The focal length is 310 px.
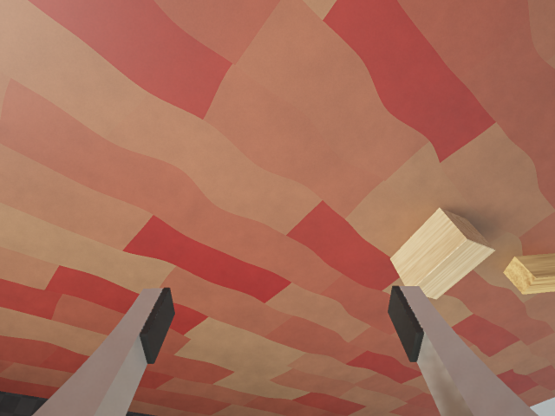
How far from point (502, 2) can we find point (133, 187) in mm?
304

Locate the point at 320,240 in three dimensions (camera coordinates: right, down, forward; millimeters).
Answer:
(45, 34, 326)

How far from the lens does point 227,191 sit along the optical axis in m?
0.274

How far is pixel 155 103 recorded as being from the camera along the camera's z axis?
221mm

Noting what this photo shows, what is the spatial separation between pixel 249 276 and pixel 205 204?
11.0cm

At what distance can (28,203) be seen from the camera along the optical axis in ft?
0.845

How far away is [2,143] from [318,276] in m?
0.312

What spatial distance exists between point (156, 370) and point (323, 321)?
25.4 centimetres

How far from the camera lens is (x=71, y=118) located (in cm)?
22.0

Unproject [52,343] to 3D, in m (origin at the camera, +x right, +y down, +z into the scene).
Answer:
(-0.277, 0.167, 0.380)

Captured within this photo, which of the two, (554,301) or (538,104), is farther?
(554,301)

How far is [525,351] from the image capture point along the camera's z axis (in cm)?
56.5

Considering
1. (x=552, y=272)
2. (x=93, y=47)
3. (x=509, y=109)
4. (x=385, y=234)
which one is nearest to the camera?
(x=93, y=47)

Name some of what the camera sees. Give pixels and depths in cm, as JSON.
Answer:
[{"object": "block", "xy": [440, 253], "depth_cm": 29.9}]

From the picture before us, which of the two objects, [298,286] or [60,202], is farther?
[298,286]

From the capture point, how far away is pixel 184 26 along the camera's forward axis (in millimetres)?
194

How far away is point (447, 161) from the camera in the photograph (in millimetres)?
283

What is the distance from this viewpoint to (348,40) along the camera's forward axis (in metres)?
0.211
